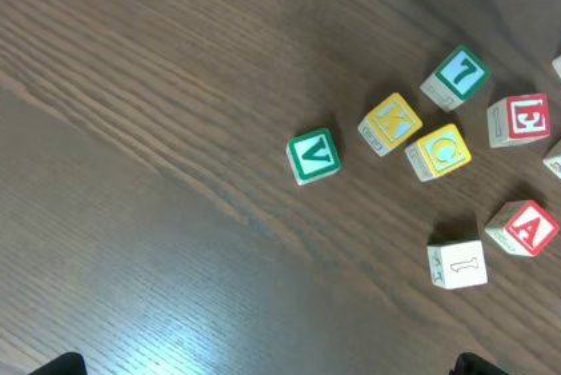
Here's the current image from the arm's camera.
1. Which side of the yellow-faced cube at column 389, row 124, left or right as the camera sees it, would you poke so that it slides closer to the red-lettered block at column 523, row 227?
left
2. If a robot asked for the rightmost of the red-lettered block at column 523, row 227 and the yellow-faced cube at column 389, row 124 picked the red-lettered block at column 523, row 227, did it make a mistake?
no
